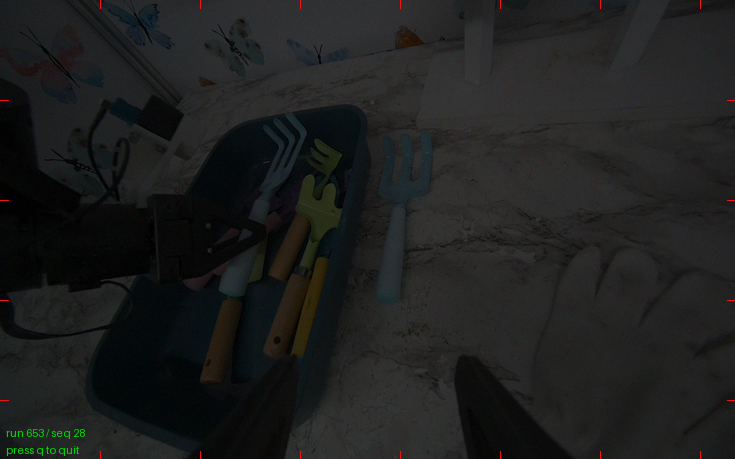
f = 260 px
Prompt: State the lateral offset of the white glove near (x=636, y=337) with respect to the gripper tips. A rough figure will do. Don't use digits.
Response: two hundred millimetres right

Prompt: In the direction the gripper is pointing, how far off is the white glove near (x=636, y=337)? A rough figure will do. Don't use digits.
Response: seventy-seven millimetres

